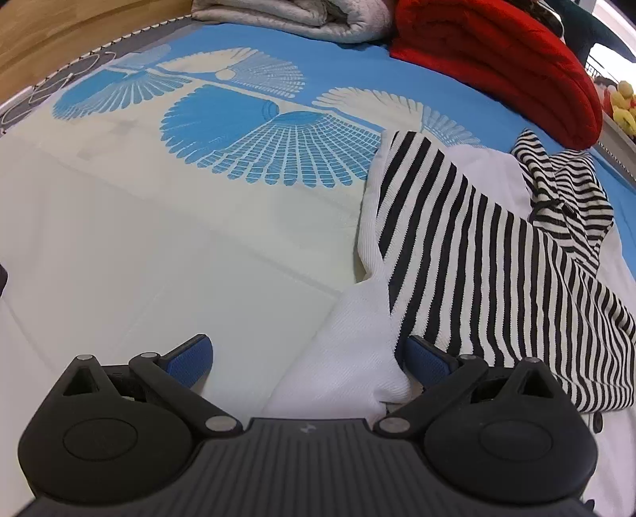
How far off is the red folded blanket at 496,59 from whoever took this picture?
16.3 in.
Point to a black-and-white striped small garment, then give the depth in inches.
477,259, 7.4 in
